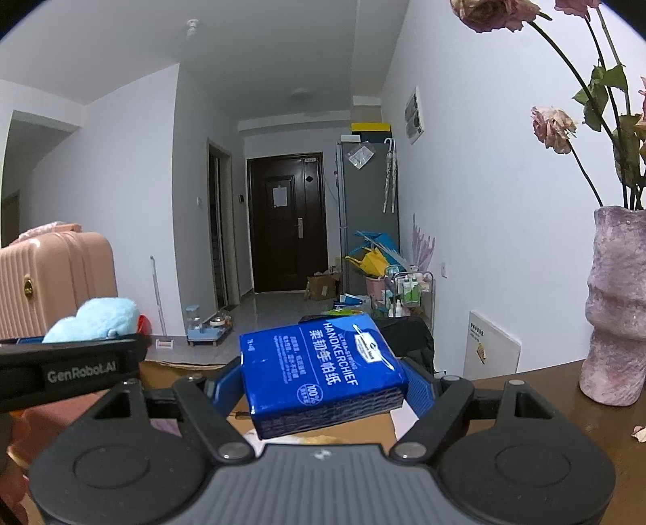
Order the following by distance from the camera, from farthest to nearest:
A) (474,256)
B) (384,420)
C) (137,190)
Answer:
(137,190)
(474,256)
(384,420)

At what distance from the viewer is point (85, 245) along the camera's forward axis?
0.981ft

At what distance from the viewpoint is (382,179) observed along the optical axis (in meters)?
2.68

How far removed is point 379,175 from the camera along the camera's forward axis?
8.764 feet

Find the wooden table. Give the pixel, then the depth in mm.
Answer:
(571, 395), 277 mm

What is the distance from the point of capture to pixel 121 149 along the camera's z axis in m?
2.19

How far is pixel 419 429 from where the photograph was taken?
0.215 ft

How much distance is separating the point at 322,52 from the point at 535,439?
10.559 ft

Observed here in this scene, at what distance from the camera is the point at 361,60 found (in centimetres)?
225.3

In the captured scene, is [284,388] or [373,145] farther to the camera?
[373,145]

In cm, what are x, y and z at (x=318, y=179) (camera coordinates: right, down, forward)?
(-8.1, -172.9, 441.1)

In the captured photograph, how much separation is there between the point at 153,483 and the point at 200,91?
3652 millimetres

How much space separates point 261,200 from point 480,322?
406.5 centimetres

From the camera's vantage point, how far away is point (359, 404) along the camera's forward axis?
0.12m

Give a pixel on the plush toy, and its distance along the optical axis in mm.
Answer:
(96, 318), 152 mm

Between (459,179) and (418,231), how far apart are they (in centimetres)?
83.6

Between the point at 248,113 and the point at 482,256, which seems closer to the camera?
the point at 482,256

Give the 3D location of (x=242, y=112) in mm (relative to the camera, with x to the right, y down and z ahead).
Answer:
(-1162, -2569, 3642)

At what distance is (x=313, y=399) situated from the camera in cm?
11.3
